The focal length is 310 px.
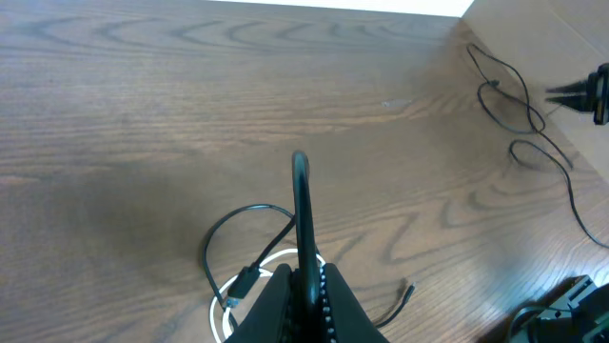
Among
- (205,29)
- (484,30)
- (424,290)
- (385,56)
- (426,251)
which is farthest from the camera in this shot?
(484,30)

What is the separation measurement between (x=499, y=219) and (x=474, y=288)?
0.164m

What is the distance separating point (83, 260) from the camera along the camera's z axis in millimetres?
320

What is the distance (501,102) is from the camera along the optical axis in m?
0.792

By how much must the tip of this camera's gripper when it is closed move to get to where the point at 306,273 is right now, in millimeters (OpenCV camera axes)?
(1, -6, -12)

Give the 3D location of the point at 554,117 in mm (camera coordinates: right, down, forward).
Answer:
(675, -148, 834)

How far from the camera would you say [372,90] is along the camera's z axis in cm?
63.4

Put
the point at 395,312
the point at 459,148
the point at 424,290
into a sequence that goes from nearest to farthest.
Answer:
the point at 395,312
the point at 424,290
the point at 459,148

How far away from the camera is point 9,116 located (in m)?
0.369

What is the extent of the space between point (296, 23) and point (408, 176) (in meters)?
0.404

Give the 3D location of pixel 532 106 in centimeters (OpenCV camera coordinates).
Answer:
(61.9, -18.0, 84.0)

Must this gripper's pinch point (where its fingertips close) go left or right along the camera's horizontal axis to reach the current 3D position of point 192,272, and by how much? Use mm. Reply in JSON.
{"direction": "left", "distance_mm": 129}

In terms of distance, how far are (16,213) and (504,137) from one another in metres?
0.866

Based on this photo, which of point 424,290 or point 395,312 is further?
point 424,290

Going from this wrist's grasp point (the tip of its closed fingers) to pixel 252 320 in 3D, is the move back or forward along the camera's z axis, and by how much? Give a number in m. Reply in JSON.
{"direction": "back", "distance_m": 0.034}

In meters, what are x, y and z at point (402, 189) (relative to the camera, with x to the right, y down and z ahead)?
(0.163, 0.029, 0.523)

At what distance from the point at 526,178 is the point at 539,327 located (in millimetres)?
340

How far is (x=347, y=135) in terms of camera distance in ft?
1.782

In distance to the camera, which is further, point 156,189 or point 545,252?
point 545,252

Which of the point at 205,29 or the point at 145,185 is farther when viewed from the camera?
the point at 205,29

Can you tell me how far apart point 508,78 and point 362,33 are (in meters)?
0.472

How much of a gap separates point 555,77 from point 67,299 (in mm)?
1101

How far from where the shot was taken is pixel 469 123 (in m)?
0.693

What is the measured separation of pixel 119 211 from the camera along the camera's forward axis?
0.356 m

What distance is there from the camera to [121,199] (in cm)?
36.3

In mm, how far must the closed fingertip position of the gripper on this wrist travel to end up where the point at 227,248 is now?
302

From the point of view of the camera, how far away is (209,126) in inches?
18.02
